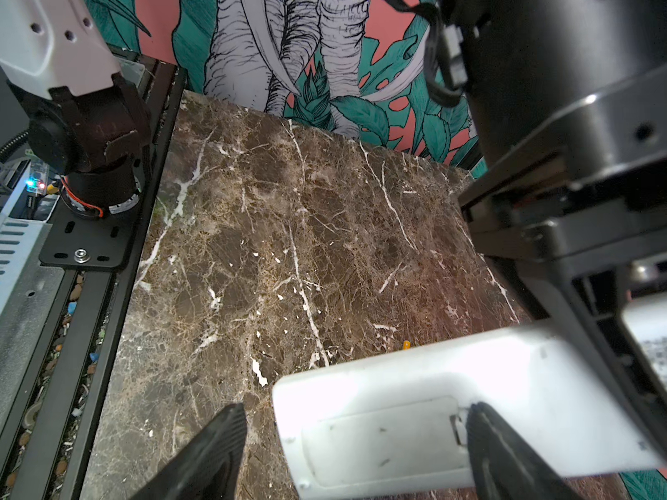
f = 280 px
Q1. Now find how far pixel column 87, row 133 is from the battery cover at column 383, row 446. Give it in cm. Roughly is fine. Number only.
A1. 33

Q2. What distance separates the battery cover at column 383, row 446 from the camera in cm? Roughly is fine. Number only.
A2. 10

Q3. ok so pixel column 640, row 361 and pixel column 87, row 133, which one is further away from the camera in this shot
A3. pixel column 87, row 133

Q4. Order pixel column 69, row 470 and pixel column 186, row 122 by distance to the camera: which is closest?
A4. pixel column 69, row 470

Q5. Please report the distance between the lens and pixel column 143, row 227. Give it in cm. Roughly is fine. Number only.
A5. 38

